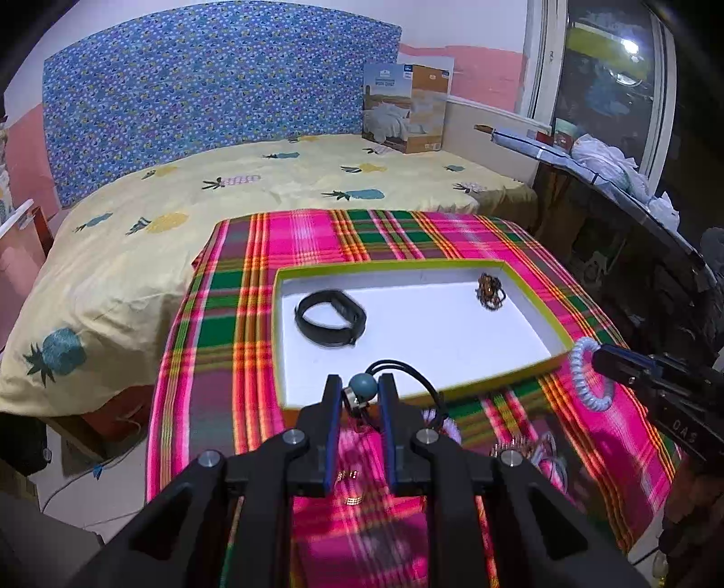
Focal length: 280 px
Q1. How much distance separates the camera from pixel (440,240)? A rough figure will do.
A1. Around 16 in.

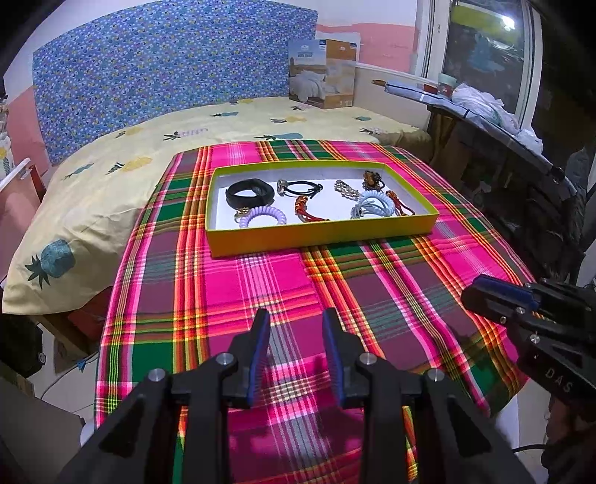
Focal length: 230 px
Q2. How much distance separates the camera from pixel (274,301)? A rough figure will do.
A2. Around 7 in.

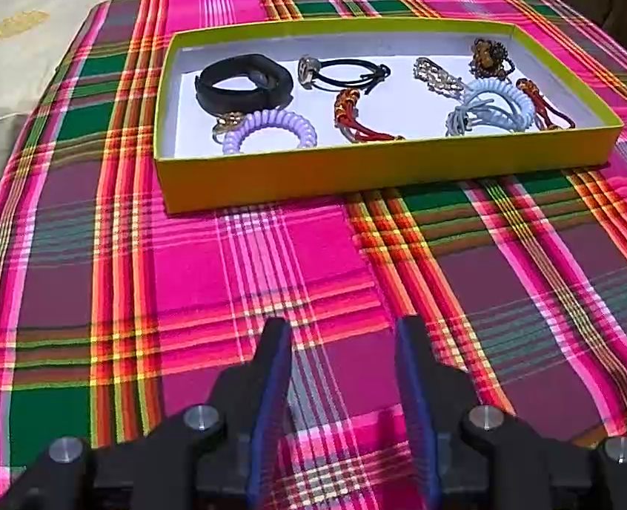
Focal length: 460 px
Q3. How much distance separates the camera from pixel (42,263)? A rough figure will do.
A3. Around 8 in.

